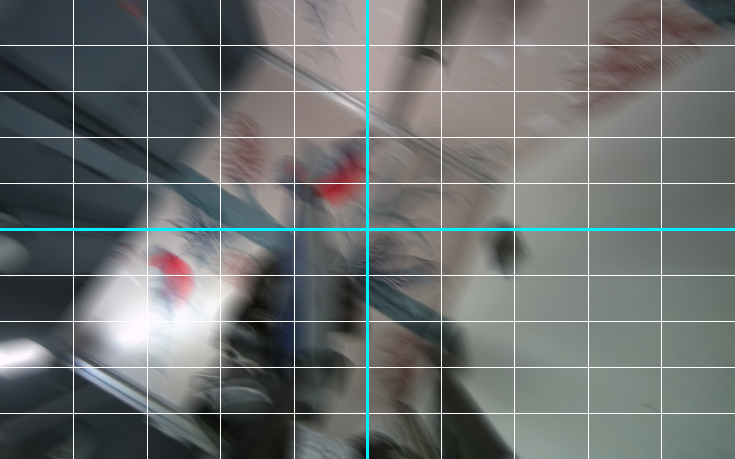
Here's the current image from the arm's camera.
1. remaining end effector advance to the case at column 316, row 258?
It's 1.6 cm.
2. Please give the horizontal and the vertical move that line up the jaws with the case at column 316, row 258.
Approximately 1.6 cm left and 3.6 cm up.
